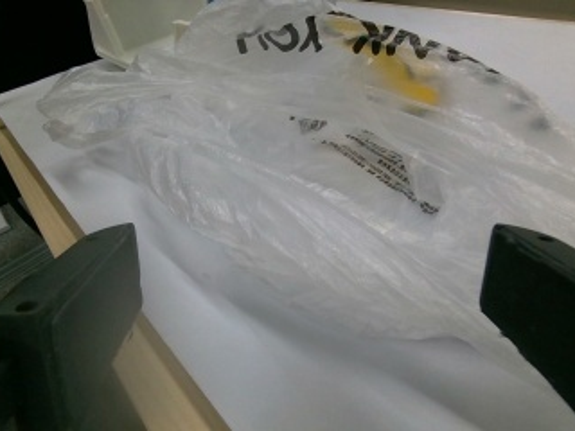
[request] In this picture, how far from the camera is the surface at <230, 327>, in cm? Roughly is fine.
[reply] 19cm
[request] In this picture, how far from the camera is the surface at <482, 374>, in cm? Roughly is fine.
[reply] 16cm
[request] In this picture, how far from the camera is the surface at <47, 234>, in cm? Roughly is fine.
[reply] 28cm
[request] In this picture, how far from the camera is the surface at <423, 63>, in cm? Roughly is fine.
[reply] 21cm
[request] In this picture, how far from the camera is the surface at <572, 36>, in cm? Roughly is fine.
[reply] 39cm
[request] In this picture, how far from the camera is the surface at <291, 360>, in cm? Roughly is fine.
[reply] 17cm
[request] Checking: how far is the surface at <284, 279> from my camera right now, in cm? Roughly is fine.
[reply] 20cm
[request] Say how far the surface at <284, 279> is from the surface at <572, 36>. Use cm. Roughly is fine.
[reply] 40cm
